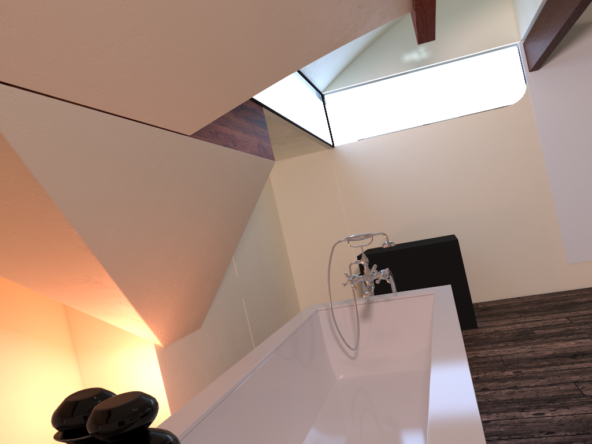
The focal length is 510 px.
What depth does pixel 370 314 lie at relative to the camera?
2709 mm

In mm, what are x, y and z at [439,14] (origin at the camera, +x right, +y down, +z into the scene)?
(1484, -2362, 5312)

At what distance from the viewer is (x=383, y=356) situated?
8.73 ft

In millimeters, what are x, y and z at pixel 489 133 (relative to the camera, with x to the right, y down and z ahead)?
(1974, -1112, 5213)

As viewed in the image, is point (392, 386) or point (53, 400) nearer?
point (392, 386)

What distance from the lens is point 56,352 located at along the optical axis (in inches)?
117

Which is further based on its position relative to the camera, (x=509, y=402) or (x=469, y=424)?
(x=509, y=402)

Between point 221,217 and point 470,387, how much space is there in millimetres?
1935

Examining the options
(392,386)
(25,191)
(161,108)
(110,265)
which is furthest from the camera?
(392,386)

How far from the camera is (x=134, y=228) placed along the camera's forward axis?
207 cm

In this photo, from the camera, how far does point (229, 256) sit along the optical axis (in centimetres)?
336

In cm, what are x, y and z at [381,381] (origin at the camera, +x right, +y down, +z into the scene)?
(42, 68, 250)

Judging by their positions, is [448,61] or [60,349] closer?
[60,349]

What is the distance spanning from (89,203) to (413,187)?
4.21 meters

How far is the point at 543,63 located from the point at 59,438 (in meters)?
5.22

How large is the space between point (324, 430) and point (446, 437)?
3.81 ft

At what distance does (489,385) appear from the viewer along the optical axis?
2982 millimetres

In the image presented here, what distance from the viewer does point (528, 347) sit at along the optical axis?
3.54 metres

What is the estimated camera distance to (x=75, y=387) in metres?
3.07

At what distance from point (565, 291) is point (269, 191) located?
127 inches

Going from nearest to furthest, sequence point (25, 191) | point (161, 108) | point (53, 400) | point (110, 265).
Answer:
point (25, 191), point (161, 108), point (110, 265), point (53, 400)

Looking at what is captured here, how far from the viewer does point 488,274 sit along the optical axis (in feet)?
17.4

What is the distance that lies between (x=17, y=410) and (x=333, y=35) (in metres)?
2.44
